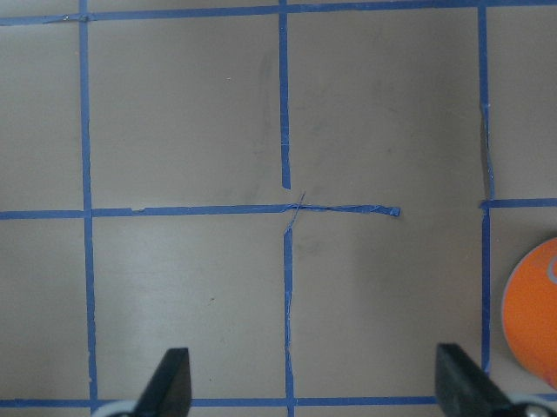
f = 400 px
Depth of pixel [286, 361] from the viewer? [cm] ~49.5cm
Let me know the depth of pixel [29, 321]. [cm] ~50.2cm
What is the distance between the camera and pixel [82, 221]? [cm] ~49.6cm
